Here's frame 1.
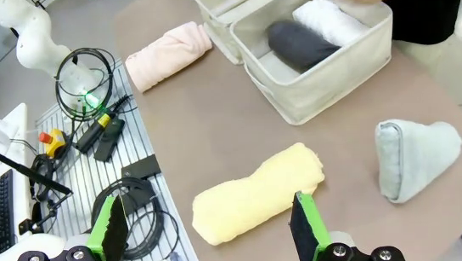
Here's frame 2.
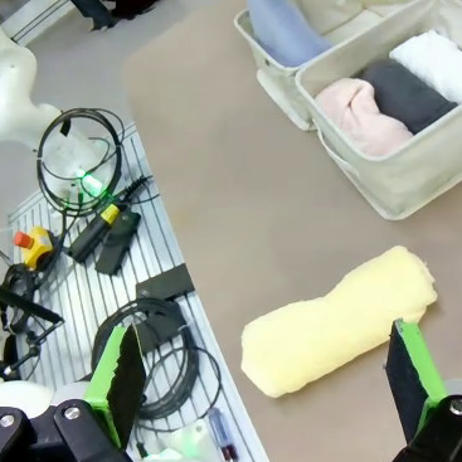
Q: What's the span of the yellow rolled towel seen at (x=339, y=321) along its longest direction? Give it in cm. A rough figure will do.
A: 24 centimeters
